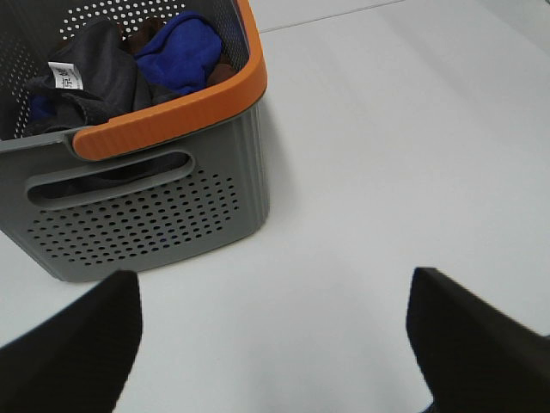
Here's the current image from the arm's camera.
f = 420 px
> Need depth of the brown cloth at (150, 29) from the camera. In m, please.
0.575
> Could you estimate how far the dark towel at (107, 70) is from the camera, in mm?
493
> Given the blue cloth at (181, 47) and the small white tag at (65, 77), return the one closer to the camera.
small white tag
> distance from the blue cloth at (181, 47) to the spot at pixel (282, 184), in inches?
8.4
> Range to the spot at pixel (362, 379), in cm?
34.1
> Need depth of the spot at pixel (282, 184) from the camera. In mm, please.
487
